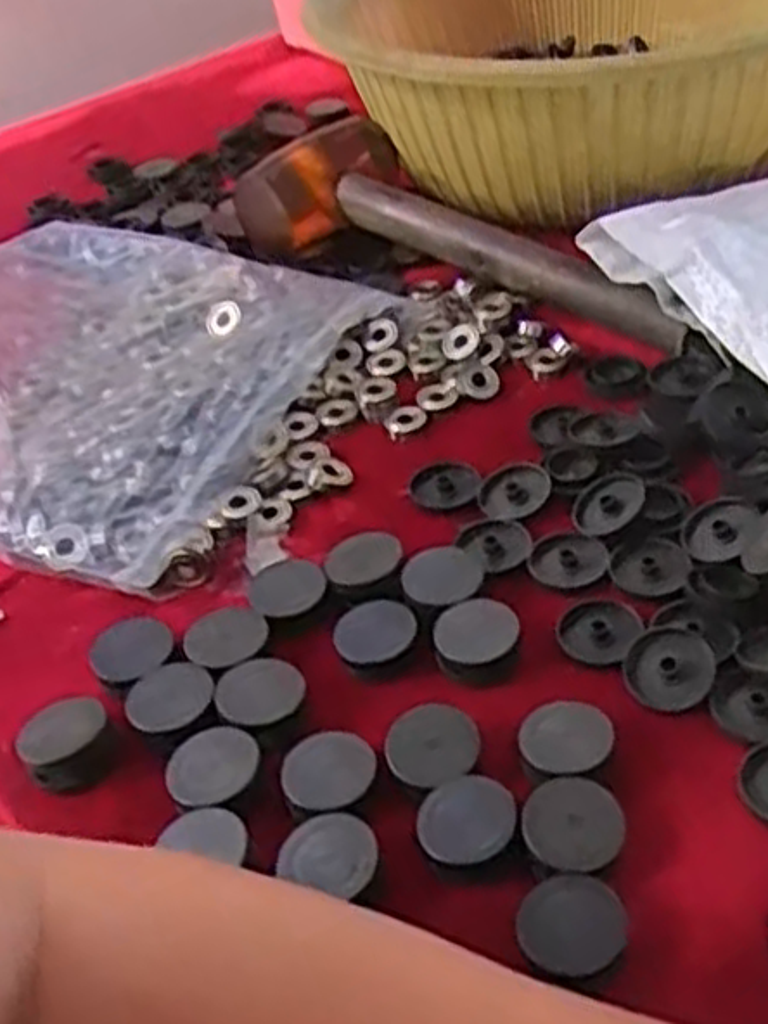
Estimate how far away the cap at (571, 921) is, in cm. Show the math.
Opposite edges: (514, 927), (629, 927)
Real span ≈ 3.5 cm
Span in pixels = 629 − 514 = 115 px
Focal length ≈ 1100 px
Distance = focal length × real span / span in pixels = 1100 × 3.5 / 115 = 33.5 cm
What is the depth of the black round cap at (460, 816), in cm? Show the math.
Opposite edges: (415, 823), (517, 823)
Real span ≈ 3.4 cm
Span in pixels = 517 − 415 = 102 px
Distance = focal length × real span / span in pixels = 1100 × 3.4 / 102 = 36.7 cm
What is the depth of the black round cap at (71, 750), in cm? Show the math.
Opposite edges: (12, 745), (117, 745)
Real span ≈ 3.9 cm
Span in pixels = 117 − 12 = 105 px
Distance = focal length × real span / span in pixels = 1100 × 3.9 / 105 = 40.9 cm
